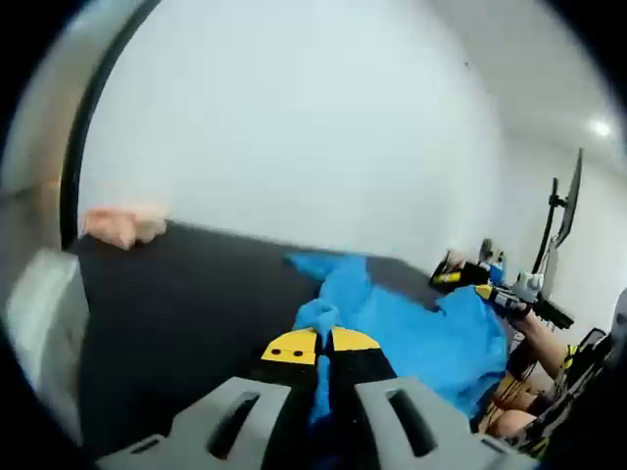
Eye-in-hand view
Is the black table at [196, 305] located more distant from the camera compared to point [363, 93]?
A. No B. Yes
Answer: A
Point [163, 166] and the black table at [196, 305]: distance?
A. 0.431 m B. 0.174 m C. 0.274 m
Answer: A
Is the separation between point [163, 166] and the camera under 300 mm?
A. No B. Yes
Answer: A
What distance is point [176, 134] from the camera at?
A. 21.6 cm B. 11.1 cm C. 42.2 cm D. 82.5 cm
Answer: C
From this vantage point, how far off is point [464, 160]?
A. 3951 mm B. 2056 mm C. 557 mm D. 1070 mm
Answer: D
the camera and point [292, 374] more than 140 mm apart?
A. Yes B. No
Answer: B
